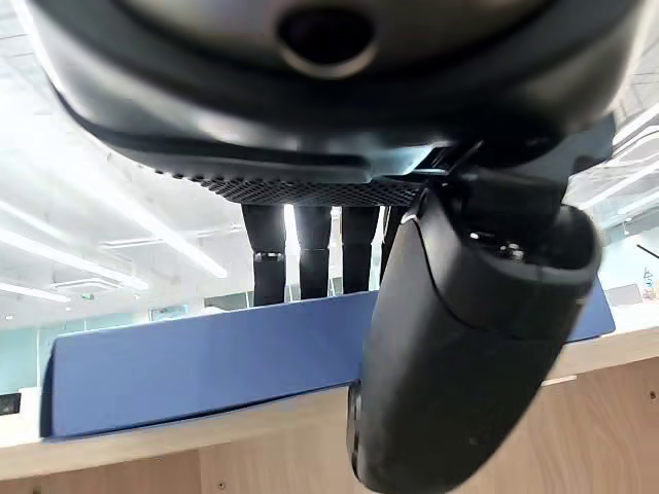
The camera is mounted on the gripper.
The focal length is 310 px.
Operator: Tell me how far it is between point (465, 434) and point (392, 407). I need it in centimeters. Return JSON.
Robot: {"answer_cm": 1.8}
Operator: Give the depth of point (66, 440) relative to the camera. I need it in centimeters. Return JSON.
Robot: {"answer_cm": 9.5}
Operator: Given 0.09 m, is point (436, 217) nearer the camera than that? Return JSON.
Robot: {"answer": true}
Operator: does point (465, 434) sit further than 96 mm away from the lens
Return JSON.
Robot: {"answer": false}
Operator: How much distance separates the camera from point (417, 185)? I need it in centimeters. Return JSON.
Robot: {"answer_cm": 8.1}
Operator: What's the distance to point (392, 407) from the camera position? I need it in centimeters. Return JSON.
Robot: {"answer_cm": 7.4}
